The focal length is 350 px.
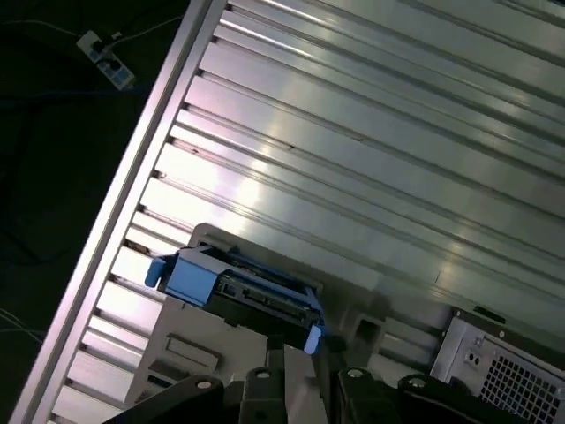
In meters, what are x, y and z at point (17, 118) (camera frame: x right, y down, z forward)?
(-0.922, -0.340, 1.213)

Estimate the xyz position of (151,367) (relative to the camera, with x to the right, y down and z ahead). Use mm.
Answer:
(-127, 148, 342)

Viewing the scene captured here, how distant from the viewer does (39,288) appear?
3.973 feet

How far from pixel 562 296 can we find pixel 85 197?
130.2 cm

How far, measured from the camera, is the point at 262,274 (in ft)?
1.083

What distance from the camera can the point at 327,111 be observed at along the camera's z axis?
0.377m

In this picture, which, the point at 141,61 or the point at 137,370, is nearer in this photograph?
the point at 137,370

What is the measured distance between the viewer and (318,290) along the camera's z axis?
344 millimetres

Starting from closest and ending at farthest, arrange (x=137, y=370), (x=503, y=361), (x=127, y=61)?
(x=503, y=361), (x=137, y=370), (x=127, y=61)

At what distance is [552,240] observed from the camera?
1.207 feet

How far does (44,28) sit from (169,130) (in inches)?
48.90

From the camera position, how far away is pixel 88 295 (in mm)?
370

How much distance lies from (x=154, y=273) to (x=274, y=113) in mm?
234

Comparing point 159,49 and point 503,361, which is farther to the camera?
point 159,49

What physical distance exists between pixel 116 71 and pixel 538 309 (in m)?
1.333

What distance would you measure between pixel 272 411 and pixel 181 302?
0.284 m

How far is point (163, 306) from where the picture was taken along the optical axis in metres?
0.362

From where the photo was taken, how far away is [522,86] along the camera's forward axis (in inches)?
14.77

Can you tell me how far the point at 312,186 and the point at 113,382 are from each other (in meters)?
0.296

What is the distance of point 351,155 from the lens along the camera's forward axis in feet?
1.229

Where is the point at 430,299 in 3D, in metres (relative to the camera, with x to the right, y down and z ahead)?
(0.158, 0.087, 0.367)

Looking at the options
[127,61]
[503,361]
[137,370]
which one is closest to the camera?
[503,361]
